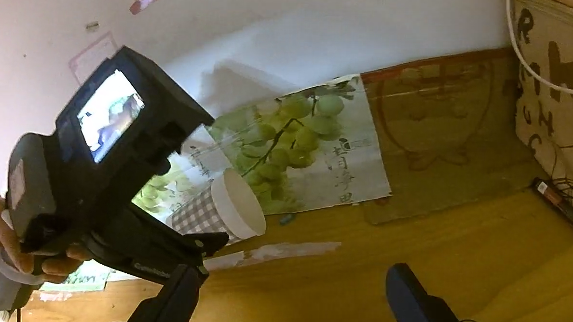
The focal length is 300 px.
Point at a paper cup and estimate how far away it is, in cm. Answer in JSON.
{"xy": [228, 206], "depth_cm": 24.9}
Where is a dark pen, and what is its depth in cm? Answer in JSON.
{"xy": [544, 188], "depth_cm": 19.0}
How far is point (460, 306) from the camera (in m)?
0.174
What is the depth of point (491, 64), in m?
0.221
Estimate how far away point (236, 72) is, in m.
0.246
